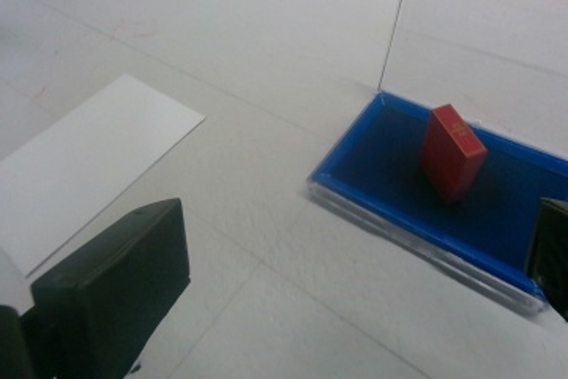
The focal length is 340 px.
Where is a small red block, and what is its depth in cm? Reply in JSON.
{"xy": [453, 153], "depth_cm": 16.1}
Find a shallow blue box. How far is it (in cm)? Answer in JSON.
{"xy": [470, 236], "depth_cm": 17.4}
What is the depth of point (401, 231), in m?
0.184
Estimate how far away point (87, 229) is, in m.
0.214
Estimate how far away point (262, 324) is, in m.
0.174
